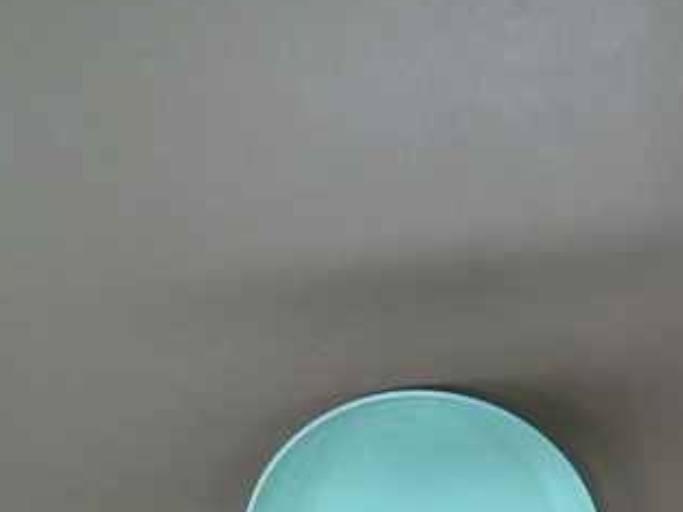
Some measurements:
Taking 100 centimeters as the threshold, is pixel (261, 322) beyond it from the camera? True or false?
false

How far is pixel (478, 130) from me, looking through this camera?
43.4 centimeters

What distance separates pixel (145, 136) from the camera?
46.4 centimeters

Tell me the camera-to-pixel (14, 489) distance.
50.8 centimeters

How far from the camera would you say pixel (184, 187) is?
46.5 centimeters

